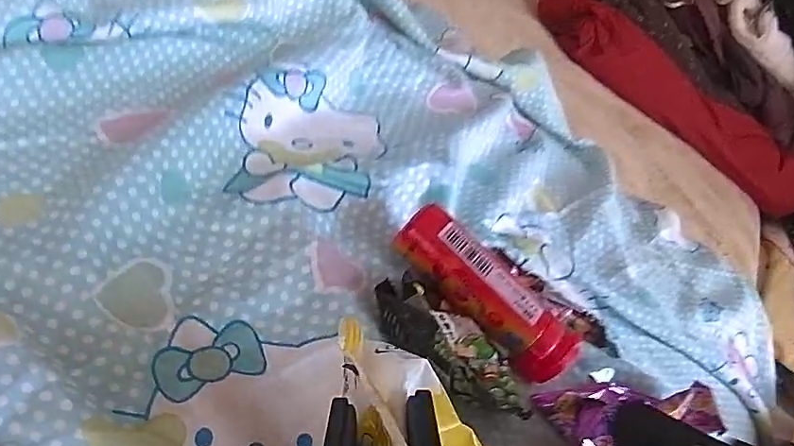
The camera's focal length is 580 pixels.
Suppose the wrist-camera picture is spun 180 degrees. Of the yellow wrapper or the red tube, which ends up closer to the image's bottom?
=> the red tube
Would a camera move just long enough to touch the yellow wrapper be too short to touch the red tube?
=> yes
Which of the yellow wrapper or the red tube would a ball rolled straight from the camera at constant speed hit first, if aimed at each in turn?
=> the yellow wrapper
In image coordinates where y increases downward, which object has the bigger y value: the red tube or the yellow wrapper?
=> the yellow wrapper
